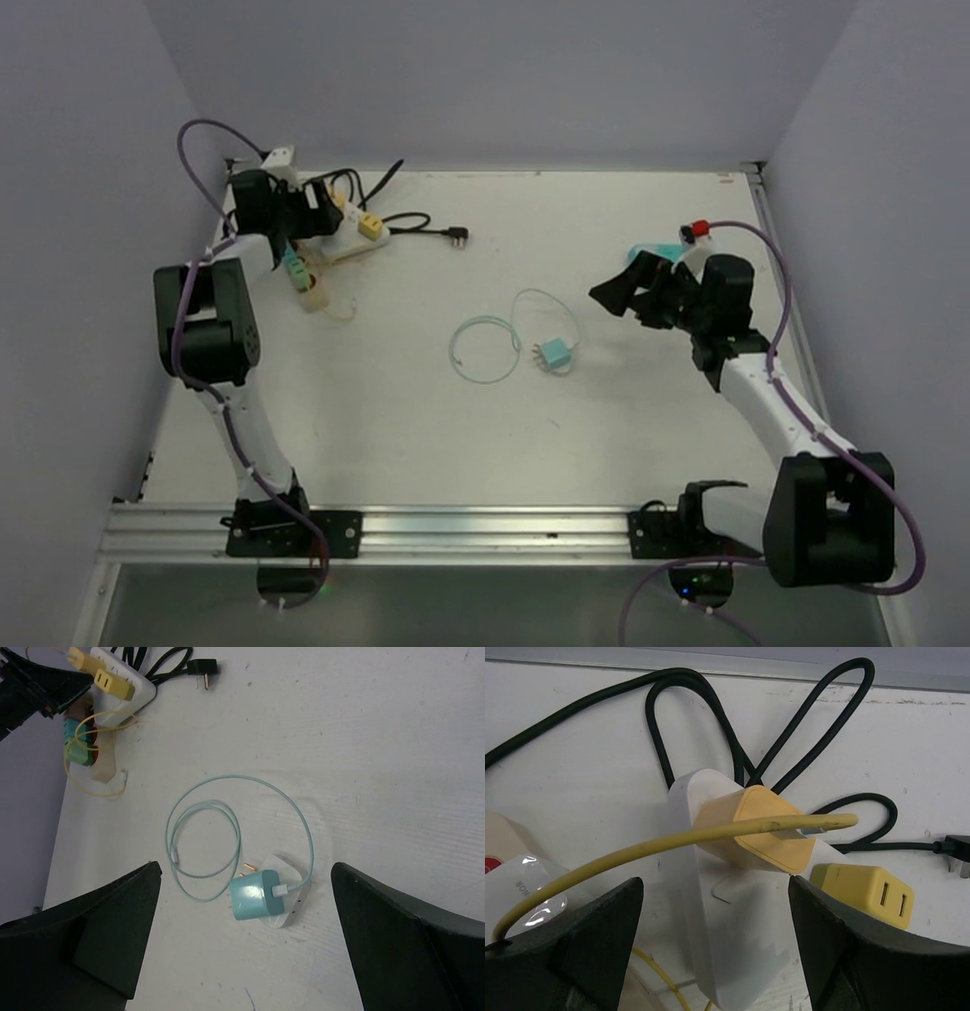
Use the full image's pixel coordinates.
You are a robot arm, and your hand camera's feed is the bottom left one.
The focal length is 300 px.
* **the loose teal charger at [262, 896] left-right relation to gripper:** Right.
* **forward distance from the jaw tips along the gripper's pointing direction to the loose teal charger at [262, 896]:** 4.6 cm.
